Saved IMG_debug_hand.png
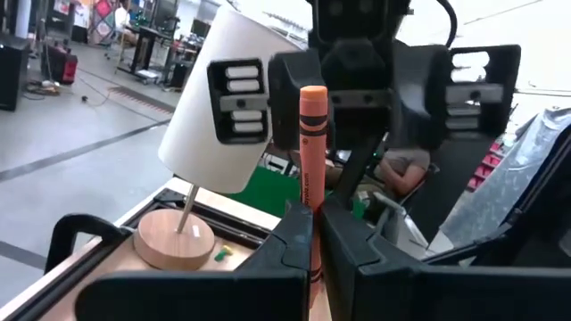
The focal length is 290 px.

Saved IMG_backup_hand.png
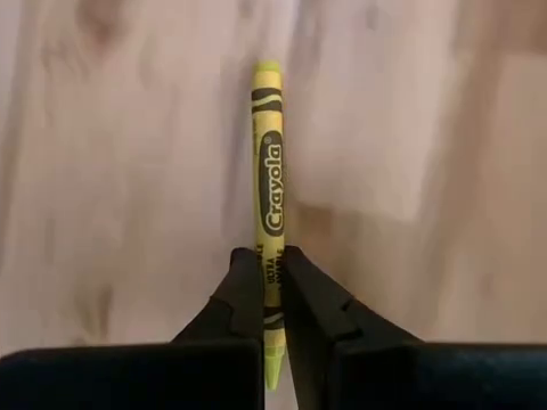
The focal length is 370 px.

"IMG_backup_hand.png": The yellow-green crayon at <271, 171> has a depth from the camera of 0.09 m.
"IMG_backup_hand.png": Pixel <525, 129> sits 0.09 m from the camera.
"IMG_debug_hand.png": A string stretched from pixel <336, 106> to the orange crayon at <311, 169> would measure 0.10 m.
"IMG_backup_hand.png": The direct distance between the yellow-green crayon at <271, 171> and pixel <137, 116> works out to 0.04 m.
